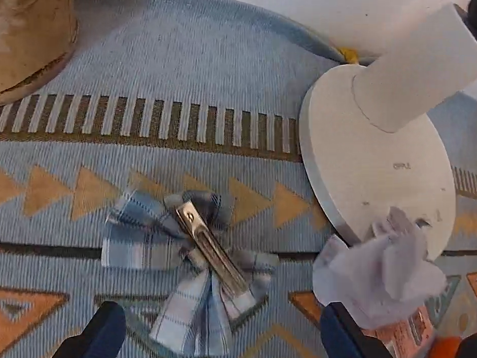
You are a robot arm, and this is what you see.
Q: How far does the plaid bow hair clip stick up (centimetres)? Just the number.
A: 1.7
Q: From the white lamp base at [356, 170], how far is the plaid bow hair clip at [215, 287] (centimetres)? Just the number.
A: 11.0
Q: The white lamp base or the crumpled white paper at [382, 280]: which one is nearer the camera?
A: crumpled white paper
